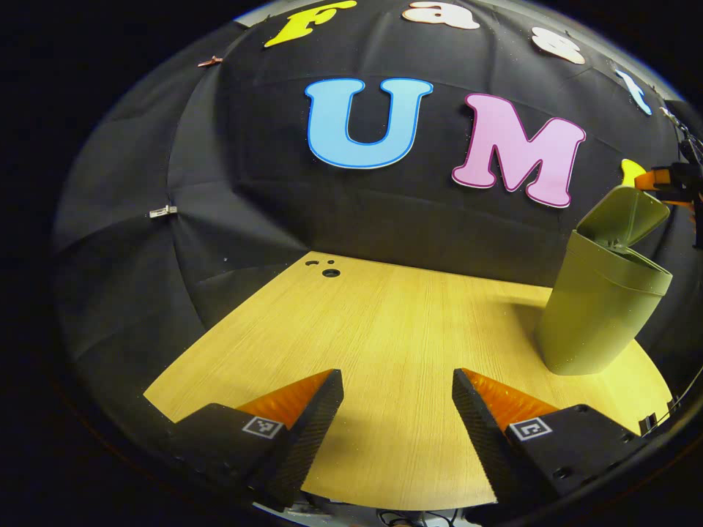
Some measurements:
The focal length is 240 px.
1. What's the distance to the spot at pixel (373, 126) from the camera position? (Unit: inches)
Approx. 19.7 in
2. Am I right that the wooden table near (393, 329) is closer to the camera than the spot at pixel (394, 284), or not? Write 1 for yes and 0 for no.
1
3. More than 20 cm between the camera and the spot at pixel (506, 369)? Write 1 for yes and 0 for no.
1
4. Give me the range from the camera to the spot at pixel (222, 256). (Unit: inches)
Approx. 29.7 in
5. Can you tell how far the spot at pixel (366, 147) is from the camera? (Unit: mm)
Approx. 535 mm
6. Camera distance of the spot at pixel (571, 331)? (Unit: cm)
Approx. 25.3 cm
